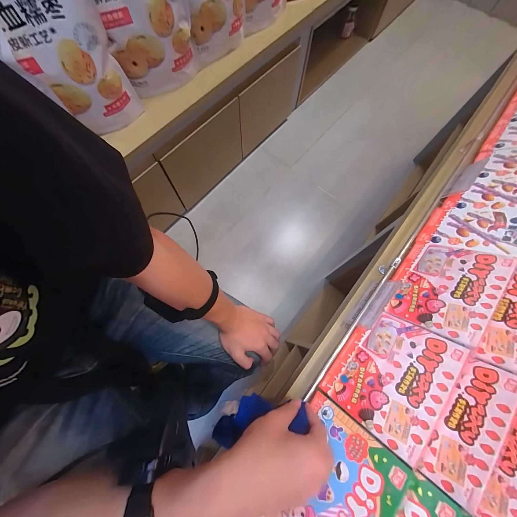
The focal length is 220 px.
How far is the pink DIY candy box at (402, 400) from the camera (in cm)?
30.7
